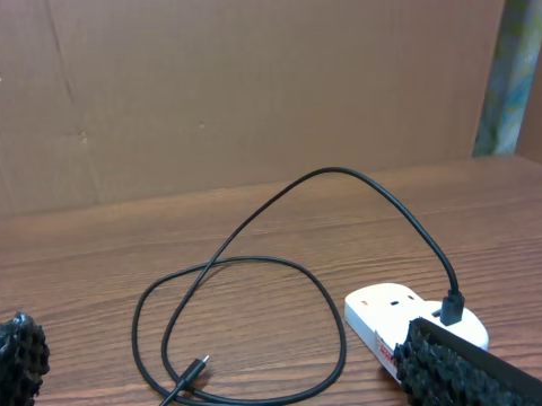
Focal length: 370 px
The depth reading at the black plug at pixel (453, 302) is 0.24 m.
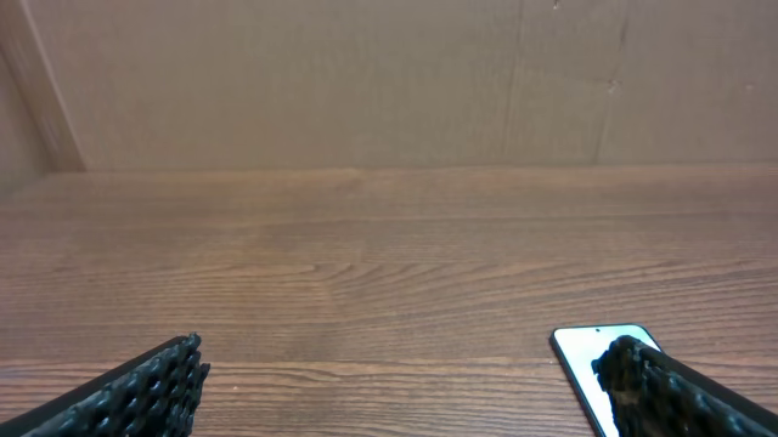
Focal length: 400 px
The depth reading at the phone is 0.30 m.
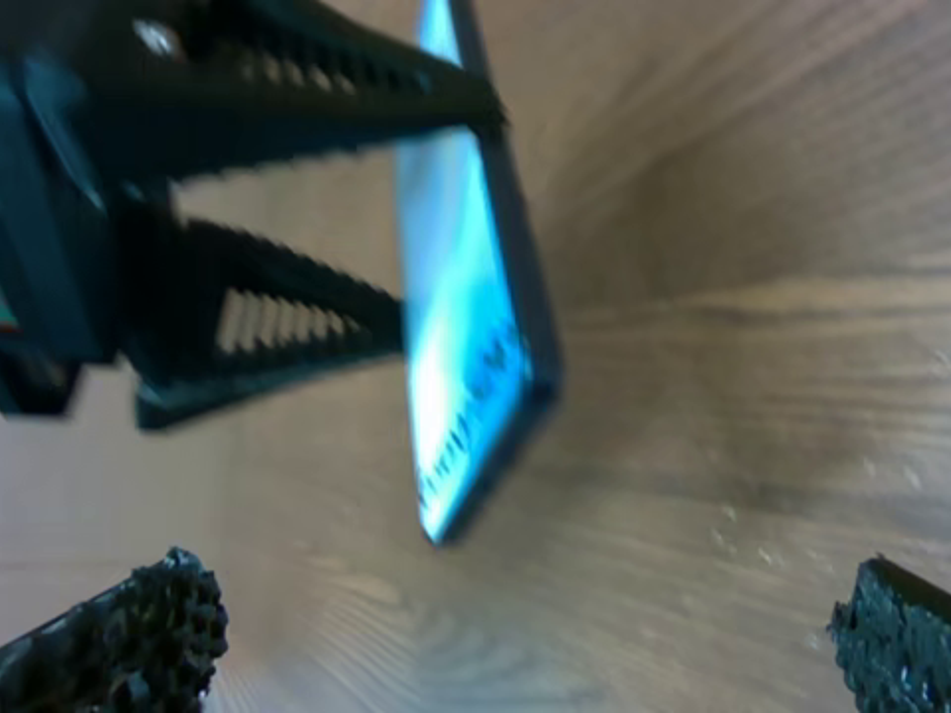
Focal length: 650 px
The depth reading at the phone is 0.12 m.
